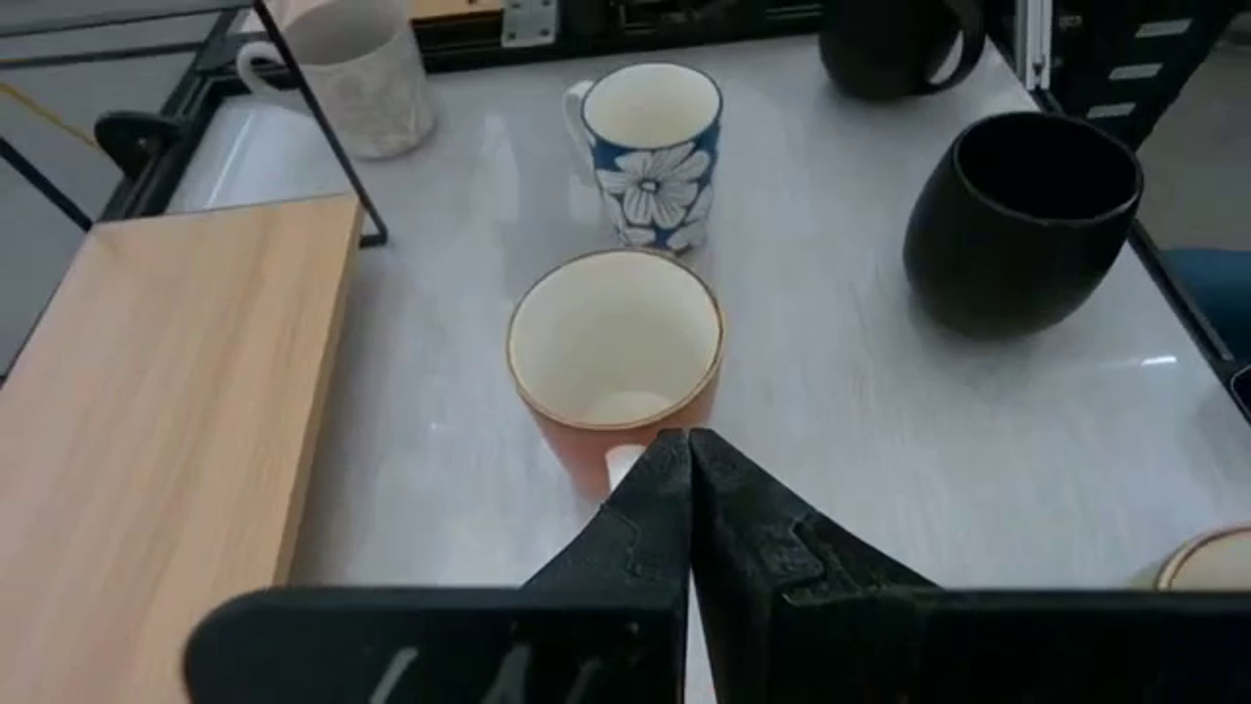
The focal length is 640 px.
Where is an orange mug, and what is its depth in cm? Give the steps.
Position in the image: (618, 321)
Opposite edges: (531, 412), (714, 298)
Size in pixels = √((714 − 531)² + (412 − 298)²) = 216 px
Physical size ≈ 9.2 cm
Distance from the camera = focal length × physical size ÷ size in pixels = 640 × 9.2 ÷ 216 = 27.3 cm
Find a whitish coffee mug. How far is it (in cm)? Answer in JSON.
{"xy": [640, 114], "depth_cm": 37.7}
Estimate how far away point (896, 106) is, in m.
0.521
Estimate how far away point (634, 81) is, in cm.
39.3
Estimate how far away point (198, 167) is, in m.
0.551
